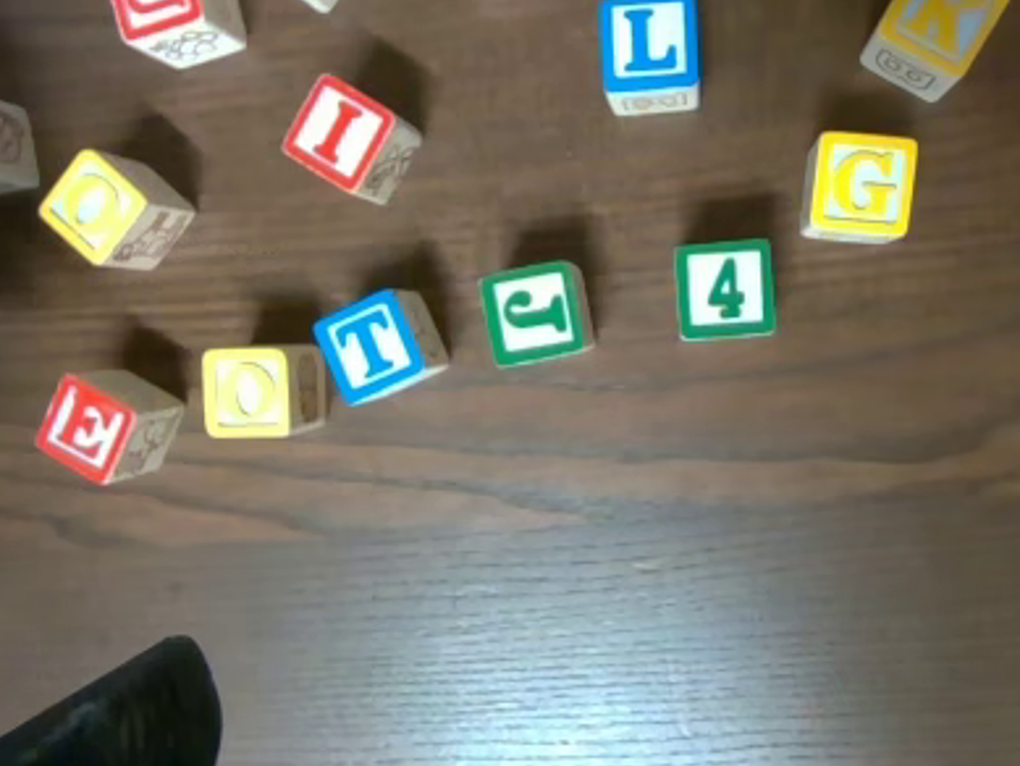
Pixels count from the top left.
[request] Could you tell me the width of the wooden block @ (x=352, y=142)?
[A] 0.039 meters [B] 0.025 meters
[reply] [A]
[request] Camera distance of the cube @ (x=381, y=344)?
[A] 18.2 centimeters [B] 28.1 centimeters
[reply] [B]
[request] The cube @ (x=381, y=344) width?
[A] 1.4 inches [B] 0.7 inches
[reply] [A]
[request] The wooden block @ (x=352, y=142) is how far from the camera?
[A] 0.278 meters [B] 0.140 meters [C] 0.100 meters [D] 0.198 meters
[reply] [A]
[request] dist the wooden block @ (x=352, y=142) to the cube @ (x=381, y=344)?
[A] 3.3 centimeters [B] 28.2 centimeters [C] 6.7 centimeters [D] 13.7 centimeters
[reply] [C]
